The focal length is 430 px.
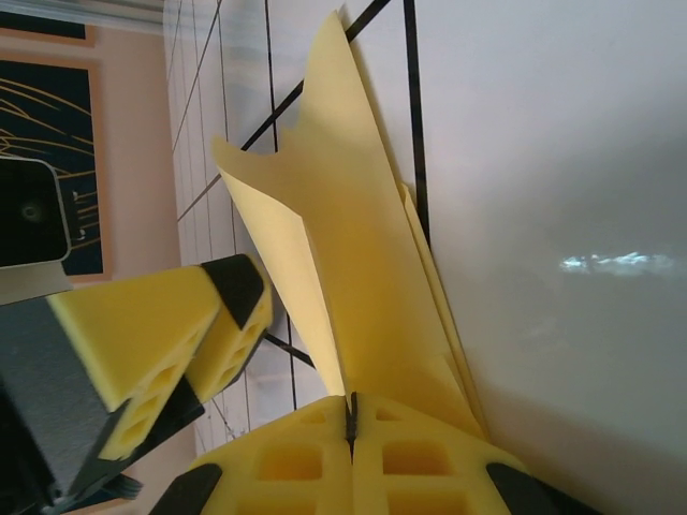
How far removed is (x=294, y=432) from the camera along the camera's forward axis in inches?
2.84

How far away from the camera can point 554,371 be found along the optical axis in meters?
0.065

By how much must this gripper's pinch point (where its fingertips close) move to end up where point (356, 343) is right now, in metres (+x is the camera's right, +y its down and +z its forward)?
(0.001, -0.013, 0.017)

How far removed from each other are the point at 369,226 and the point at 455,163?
29 mm

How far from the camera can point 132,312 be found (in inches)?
4.59

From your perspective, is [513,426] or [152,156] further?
[152,156]

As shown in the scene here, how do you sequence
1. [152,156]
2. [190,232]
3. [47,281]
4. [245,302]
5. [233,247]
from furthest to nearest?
[152,156], [190,232], [233,247], [47,281], [245,302]

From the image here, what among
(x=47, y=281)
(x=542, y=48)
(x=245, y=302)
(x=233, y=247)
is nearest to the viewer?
(x=542, y=48)

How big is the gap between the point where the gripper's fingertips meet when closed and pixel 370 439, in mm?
24

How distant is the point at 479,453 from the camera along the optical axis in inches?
2.55

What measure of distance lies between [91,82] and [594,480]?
0.764 meters

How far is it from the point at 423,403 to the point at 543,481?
0.093 ft

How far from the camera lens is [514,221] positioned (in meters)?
0.069

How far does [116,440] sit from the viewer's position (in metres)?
0.122

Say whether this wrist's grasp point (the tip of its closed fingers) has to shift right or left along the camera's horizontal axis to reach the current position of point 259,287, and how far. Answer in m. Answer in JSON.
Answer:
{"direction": "left", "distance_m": 0.031}

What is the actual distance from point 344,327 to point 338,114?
5.7cm

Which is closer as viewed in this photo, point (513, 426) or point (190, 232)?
point (513, 426)

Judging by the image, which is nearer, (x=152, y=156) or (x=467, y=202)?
(x=467, y=202)

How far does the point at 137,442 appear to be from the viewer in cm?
13.5

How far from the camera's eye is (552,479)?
2.62 inches

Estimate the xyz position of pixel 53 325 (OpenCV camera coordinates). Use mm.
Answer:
(-77, 17, 112)

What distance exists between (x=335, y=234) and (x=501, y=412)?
0.199 ft

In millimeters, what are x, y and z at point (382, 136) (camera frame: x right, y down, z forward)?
(10, -31, 104)

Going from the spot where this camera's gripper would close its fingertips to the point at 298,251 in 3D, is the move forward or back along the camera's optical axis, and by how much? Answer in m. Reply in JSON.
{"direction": "forward", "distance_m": 0.026}

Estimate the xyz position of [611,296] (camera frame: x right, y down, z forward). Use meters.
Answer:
(0.036, 0.005, 0.056)

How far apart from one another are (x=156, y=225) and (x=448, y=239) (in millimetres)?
653

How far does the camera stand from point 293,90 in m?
0.157
